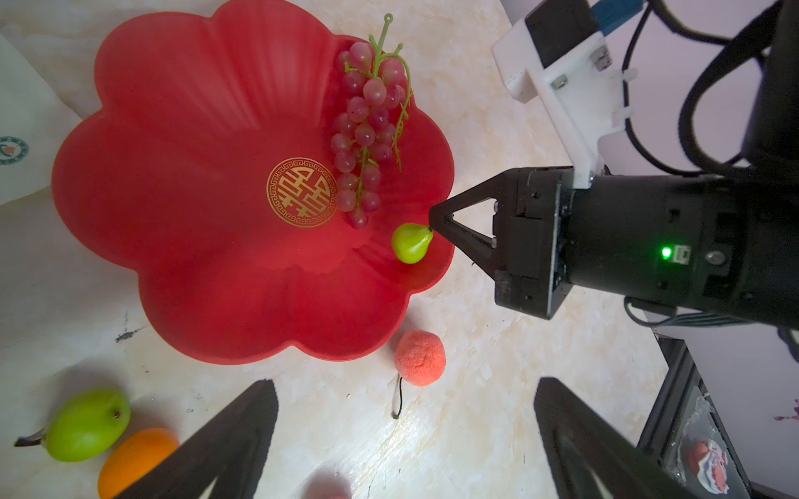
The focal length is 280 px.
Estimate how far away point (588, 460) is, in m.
0.069
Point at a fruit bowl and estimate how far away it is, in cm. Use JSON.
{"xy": [179, 169], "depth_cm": 19.0}
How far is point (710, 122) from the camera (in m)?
0.381
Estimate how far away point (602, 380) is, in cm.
37.7
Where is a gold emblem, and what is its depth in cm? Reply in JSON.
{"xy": [301, 186], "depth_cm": 24.0}
